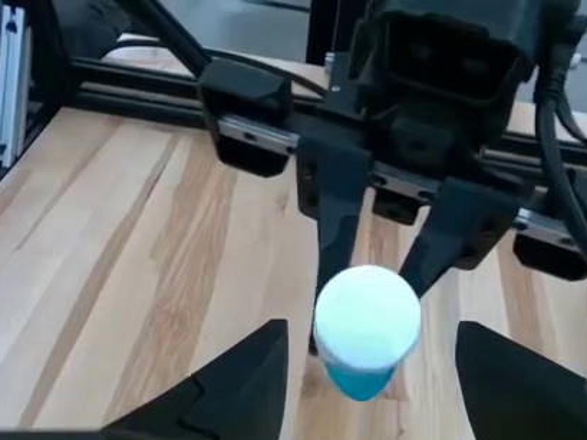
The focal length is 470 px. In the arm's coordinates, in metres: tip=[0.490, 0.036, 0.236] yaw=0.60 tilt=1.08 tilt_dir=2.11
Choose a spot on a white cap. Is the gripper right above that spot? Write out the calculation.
White cap: pixel (366, 318)
Where the gripper would land: (374, 338)
Gap right in the picture ≈ -0.003 m
Gap up in the picture ≈ -0.003 m
Picture right, in the arm's axes = (cos(yaw), sin(yaw)) = (cos(0.60), sin(0.60)) = (0.825, 0.565)
Picture up, in the arm's axes = (-sin(yaw), cos(yaw)) = (-0.565, 0.825)
Move = gap right · picture right + gap up · picture up = -0.003 · (0.825, 0.565) + (-0.003) · (-0.565, 0.825) = (-0.001, -0.004) m
New position = tip + move = (0.490, 0.036) + (-0.001, -0.004) = (0.489, 0.032) m
Distance to move = √((-0.001)² + (-0.004)²) = 0.004 m
Lined up (within 0.02 m)? 0.004 < 0.02, so yes
